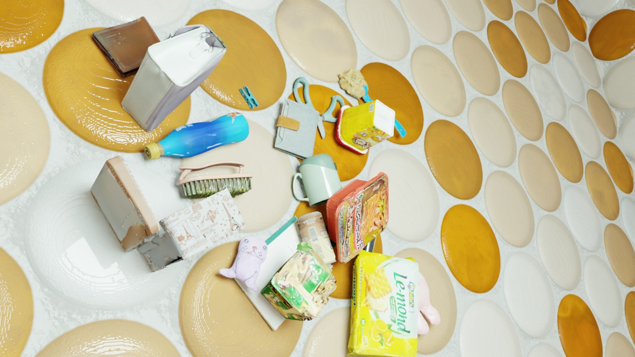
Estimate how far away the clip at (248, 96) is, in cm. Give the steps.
Opposite edges: (242, 87), (255, 107)
True span ≈ 5.6 cm
Span in the image = √((255 − 242)² + (107 − 87)²) = 24 px
Focal length ≈ 460 px
Distance = focal length × true span / span in the image = 460 × 5.6 / 24 = 107.3 cm
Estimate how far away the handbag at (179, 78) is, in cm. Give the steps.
Opposite edges: (127, 112), (212, 30)
True span ≈ 22.2 cm
Span in the image = √((212 − 127)² + (112 − 30)²) = 118 px
Distance = focal length × true span / span in the image = 460 × 22.2 / 118 = 86.5 cm
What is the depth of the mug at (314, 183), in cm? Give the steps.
Opposite edges: (317, 154), (317, 205)
True span ≈ 11.9 cm
Span in the image = 205 − 154 = 51 px
Distance = focal length × true span / span in the image = 460 × 11.9 / 51 = 107.3 cm
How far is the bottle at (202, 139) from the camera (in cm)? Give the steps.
Opposite edges: (145, 154), (248, 123)
True span ≈ 21.8 cm
Span in the image = √((248 − 145)² + (154 − 123)²) = 108 px
Distance = focal length × true span / span in the image = 460 × 21.8 / 108 = 92.9 cm
